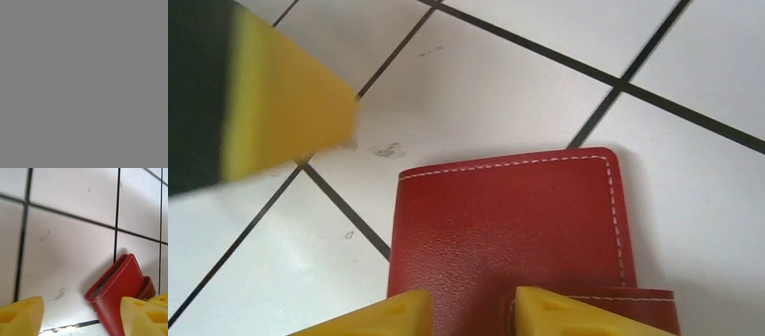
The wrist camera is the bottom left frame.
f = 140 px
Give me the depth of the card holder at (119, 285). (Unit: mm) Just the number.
138
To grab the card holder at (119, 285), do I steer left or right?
right
